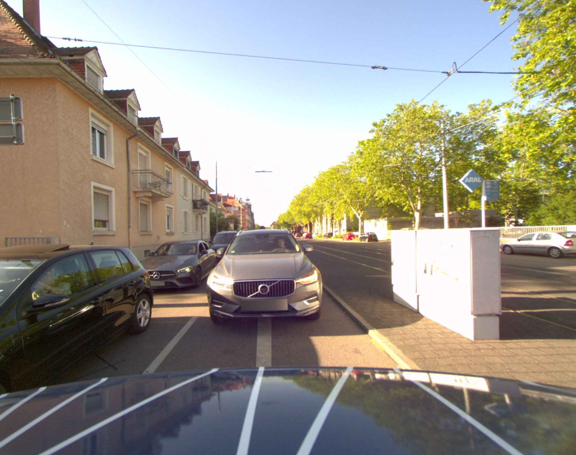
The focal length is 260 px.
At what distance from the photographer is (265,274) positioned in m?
4.16

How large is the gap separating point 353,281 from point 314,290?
4.44 m

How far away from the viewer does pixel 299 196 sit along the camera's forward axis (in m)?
77.8

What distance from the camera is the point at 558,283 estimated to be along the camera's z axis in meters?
7.92

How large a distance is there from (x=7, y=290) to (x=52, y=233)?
7.57 meters

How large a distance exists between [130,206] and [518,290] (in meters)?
15.9

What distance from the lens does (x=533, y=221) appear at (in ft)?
90.6

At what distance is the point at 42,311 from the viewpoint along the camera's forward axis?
2420 mm

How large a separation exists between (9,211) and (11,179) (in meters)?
1.11

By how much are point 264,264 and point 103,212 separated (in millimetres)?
10579

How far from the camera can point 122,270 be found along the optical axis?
3857mm

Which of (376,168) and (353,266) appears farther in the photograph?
(376,168)

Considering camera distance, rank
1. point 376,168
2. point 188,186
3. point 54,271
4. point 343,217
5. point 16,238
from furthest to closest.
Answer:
1. point 343,217
2. point 376,168
3. point 188,186
4. point 16,238
5. point 54,271

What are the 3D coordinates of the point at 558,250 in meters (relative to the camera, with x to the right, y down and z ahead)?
(13.89, 1.25, 15.05)

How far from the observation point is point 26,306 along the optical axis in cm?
266

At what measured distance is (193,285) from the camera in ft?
23.4

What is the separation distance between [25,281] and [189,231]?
23044 mm

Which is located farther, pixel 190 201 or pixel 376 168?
pixel 376 168

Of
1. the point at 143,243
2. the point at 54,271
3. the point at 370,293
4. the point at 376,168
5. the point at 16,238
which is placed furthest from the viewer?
the point at 376,168

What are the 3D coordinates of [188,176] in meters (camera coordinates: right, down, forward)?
(-9.67, -4.84, 24.41)

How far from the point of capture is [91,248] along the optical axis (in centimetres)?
1015

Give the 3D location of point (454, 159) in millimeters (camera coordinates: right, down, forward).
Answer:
(17879, -7318, 30786)

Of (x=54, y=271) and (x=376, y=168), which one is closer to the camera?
(x=54, y=271)
